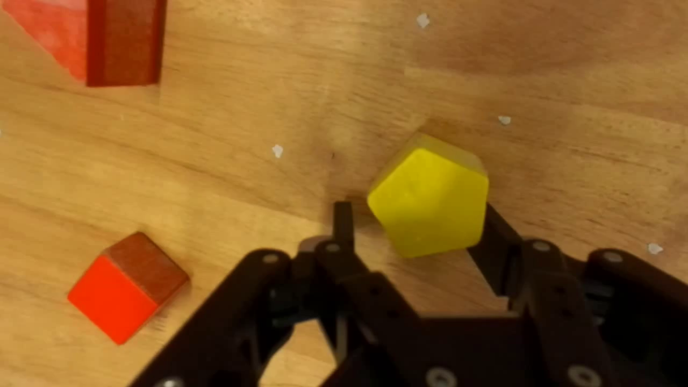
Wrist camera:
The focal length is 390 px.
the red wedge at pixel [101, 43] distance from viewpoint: 14.2 cm
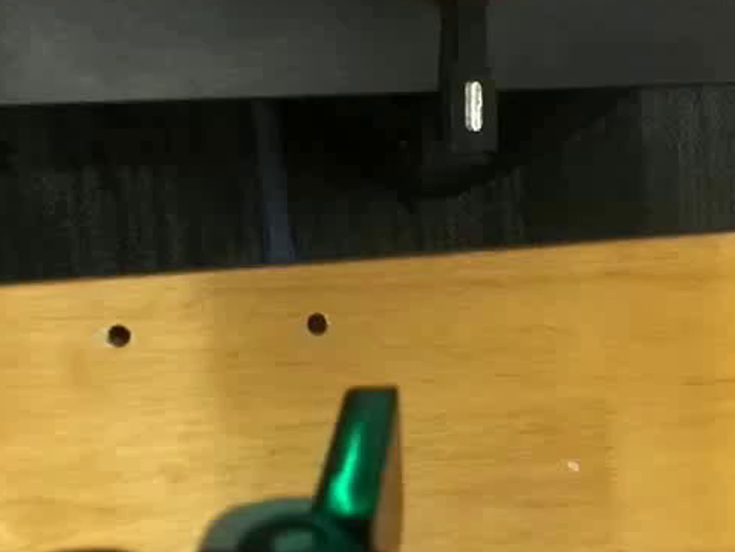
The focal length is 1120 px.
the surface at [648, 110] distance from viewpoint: 127.8 cm
